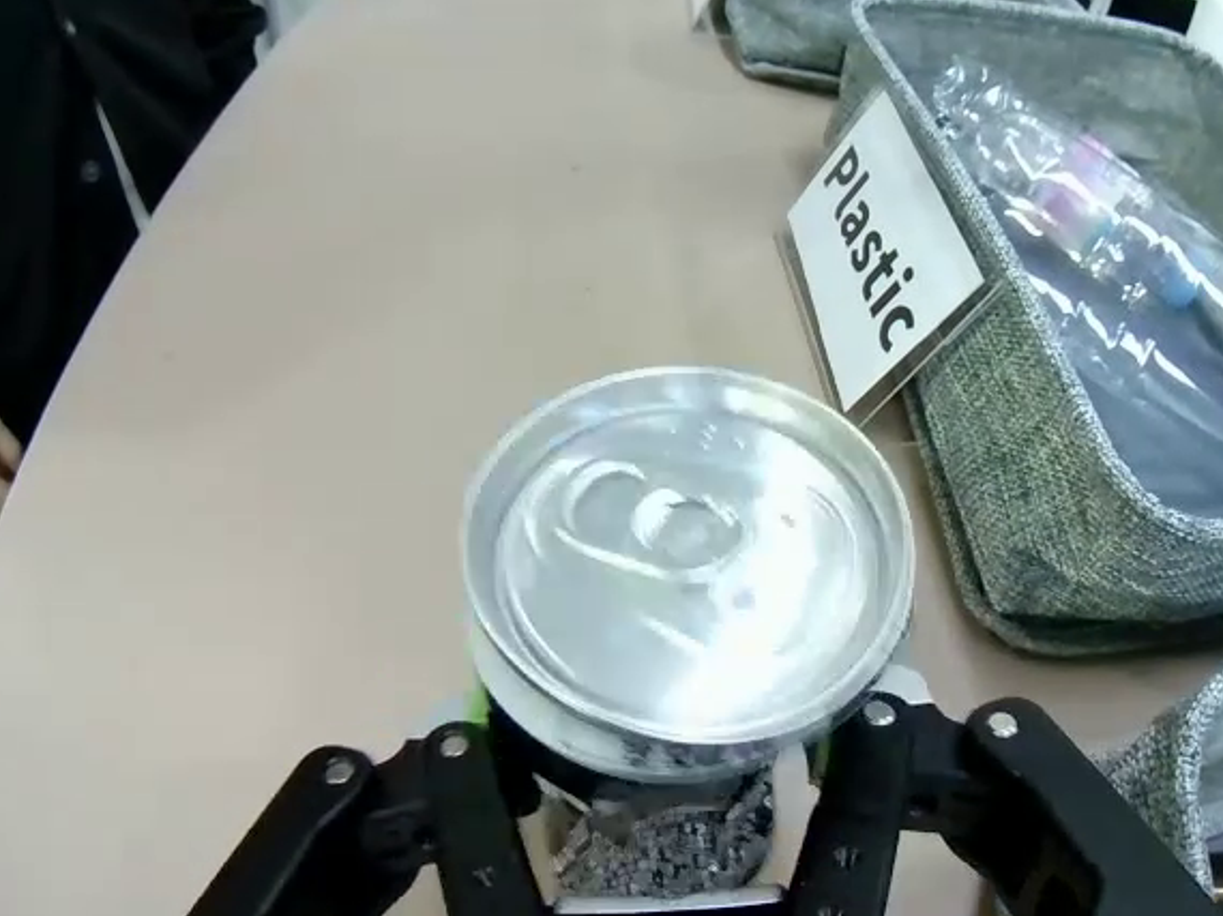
The horizontal direction the can at <689, 556> must move in the image to reach the grey basket at <1076, 565> is right.
the can at <689, 556> is the destination; in depth from the camera, the grey basket at <1076, 565> goes closer
